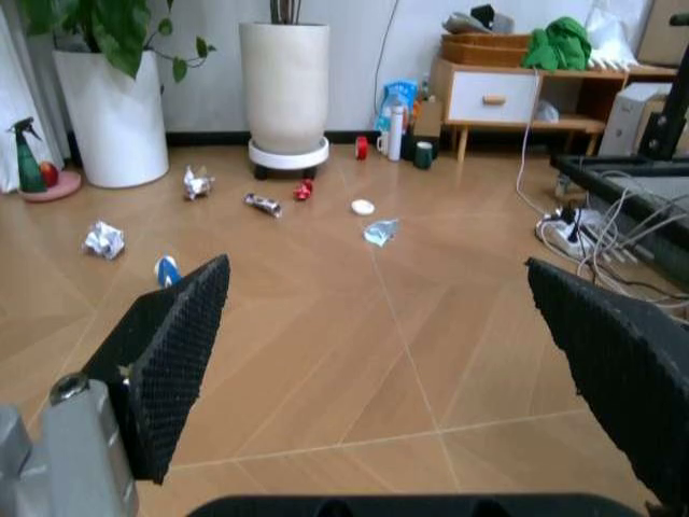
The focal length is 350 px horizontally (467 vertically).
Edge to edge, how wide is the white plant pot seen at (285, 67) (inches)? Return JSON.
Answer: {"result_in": 14}
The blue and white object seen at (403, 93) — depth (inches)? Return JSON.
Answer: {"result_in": 76}
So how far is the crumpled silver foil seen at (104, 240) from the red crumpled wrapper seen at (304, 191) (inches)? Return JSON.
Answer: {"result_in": 28}
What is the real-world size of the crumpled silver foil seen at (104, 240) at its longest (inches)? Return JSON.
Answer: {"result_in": 5}
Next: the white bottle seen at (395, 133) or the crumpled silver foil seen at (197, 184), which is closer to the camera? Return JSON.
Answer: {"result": "crumpled silver foil"}
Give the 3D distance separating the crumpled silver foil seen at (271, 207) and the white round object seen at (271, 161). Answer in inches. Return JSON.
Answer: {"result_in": 11}
